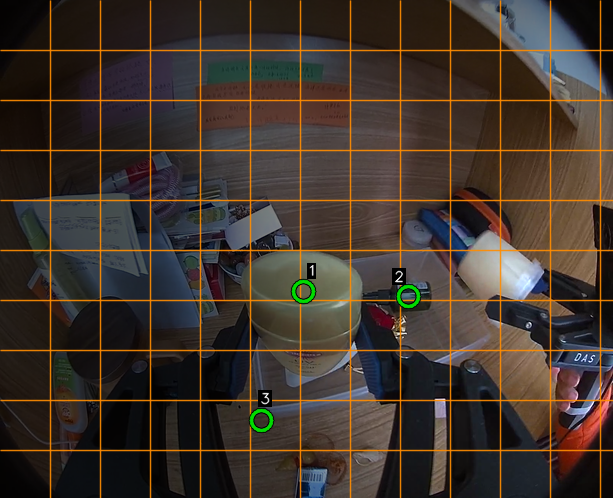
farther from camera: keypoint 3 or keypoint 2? keypoint 2
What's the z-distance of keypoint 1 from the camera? 3.6 in
